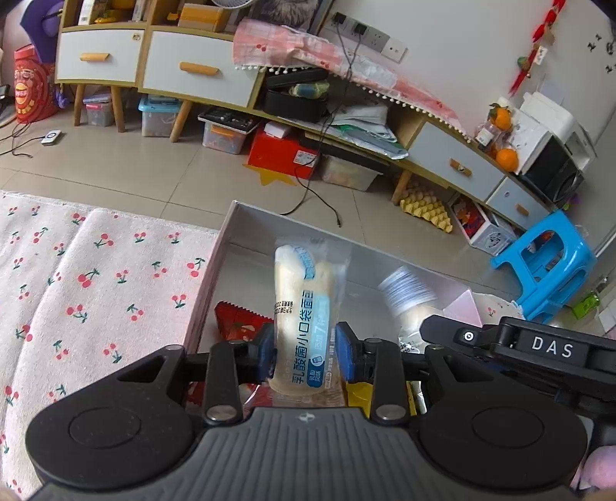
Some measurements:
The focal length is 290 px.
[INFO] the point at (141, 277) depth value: 188 mm
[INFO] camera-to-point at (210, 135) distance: 877 mm
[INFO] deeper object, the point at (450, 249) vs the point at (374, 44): the point at (450, 249)
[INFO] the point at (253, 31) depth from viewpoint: 630 mm
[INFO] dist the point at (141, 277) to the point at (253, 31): 817 mm
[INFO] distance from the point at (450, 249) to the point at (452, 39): 909 mm
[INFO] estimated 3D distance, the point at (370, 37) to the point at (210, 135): 709 mm
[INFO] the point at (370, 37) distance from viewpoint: 819 mm
